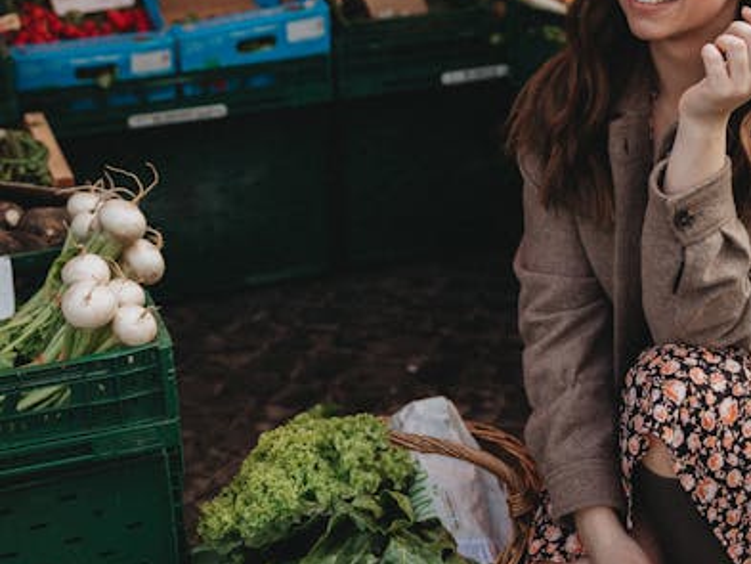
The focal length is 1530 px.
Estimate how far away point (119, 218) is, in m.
2.85
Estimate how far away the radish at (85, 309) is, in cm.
265.2
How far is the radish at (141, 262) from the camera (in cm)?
287.5
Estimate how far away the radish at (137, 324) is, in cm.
263.1
